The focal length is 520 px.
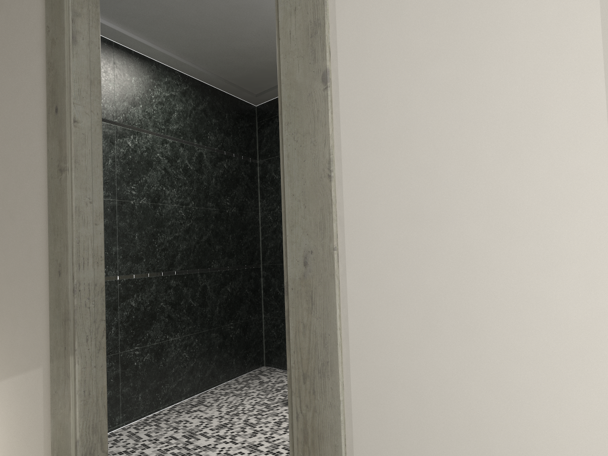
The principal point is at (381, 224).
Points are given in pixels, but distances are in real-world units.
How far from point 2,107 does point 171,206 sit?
1862 millimetres

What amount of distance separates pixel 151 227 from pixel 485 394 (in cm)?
341

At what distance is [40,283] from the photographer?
2.31 m

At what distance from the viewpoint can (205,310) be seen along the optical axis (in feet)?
15.2

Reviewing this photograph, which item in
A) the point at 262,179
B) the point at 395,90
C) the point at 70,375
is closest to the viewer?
the point at 395,90

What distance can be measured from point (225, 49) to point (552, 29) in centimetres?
335

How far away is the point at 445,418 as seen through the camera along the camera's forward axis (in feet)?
4.73

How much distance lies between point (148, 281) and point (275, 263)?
1535 mm

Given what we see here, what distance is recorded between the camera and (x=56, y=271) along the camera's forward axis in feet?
7.30

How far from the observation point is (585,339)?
134 cm

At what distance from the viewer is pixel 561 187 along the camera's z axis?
137cm

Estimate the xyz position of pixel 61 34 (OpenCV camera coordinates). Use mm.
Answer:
(-1385, -822, 2244)

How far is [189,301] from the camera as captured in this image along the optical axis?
14.6 ft

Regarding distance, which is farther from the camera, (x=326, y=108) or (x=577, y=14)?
(x=326, y=108)

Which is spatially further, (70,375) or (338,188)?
(70,375)

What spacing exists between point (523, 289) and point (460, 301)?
0.57 feet

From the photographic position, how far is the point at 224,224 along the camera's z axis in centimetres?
499

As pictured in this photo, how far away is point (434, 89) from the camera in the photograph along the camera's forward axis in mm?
1481

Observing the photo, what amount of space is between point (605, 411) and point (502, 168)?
2.22 ft

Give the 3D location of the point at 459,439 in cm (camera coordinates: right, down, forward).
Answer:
(21, 59, 143)

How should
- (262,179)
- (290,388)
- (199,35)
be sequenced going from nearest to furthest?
(290,388) → (199,35) → (262,179)

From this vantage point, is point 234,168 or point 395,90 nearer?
point 395,90

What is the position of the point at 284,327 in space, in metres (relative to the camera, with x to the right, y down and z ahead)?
(-0.99, 1.05, 5.26)
